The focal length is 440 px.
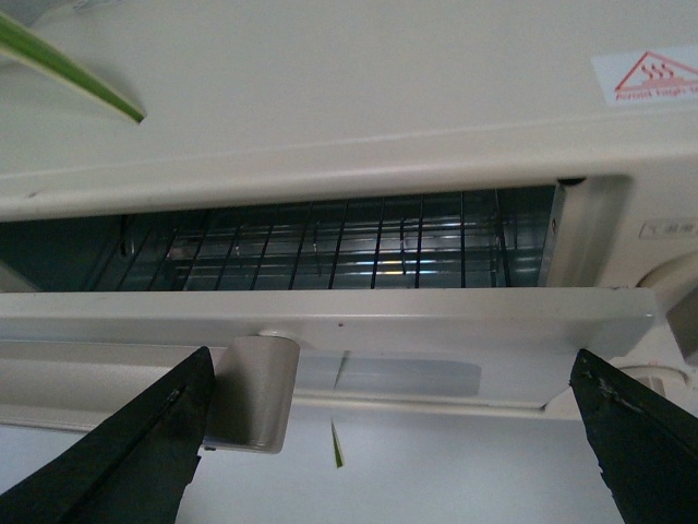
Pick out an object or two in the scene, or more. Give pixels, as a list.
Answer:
- wire rack (328, 246)

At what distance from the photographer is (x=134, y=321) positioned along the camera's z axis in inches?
4.44

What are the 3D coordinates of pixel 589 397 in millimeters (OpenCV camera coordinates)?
(52, 28, 93)

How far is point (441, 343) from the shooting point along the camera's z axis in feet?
0.357

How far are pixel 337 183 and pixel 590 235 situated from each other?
2.66 inches

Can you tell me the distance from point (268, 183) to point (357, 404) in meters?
0.202

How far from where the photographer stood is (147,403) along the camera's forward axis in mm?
79

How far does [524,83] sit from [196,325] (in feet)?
0.345

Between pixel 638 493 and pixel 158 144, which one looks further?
pixel 158 144

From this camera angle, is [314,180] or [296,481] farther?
[296,481]

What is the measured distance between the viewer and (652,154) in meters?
0.092

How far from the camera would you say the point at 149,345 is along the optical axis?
121 millimetres

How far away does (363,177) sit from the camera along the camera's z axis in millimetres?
107

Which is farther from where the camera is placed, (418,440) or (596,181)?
(418,440)

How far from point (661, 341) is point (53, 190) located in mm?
203

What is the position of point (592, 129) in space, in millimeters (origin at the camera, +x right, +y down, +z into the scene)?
(56, -31, 98)

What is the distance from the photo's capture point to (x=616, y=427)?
8.5 cm

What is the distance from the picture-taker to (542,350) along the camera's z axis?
109 mm
